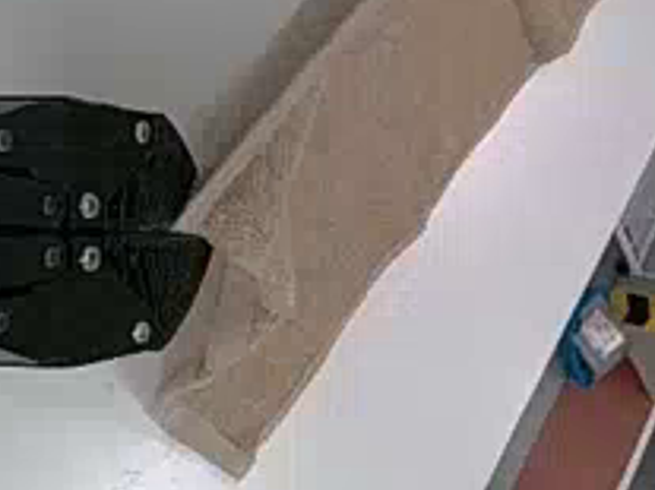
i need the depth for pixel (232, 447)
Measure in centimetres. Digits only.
40.8
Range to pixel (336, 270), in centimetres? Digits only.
43.8
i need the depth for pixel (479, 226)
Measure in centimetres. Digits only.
53.1
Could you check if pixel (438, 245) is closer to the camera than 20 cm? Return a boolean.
False
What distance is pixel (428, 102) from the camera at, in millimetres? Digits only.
463
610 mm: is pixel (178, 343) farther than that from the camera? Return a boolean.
False
